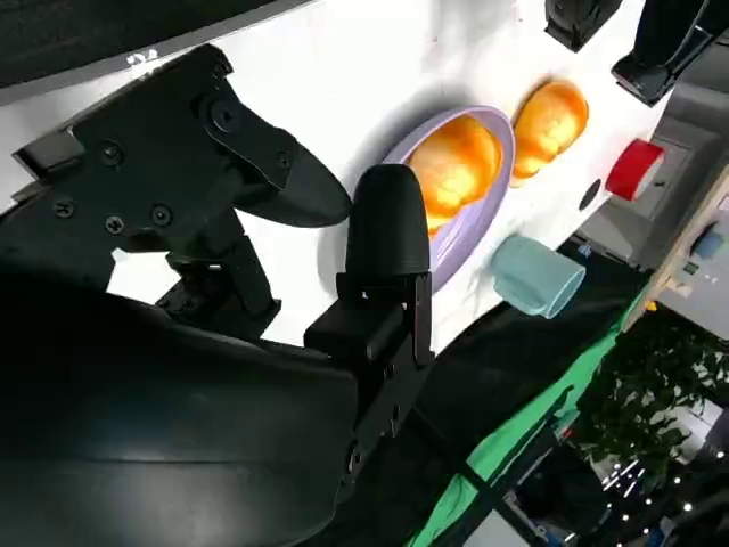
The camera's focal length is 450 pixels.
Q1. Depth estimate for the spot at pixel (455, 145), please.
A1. ~0.31 m.

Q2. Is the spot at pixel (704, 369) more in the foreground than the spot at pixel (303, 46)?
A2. No.

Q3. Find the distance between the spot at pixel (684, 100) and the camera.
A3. ~1.69 m.

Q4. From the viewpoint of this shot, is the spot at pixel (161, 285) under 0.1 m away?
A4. No.

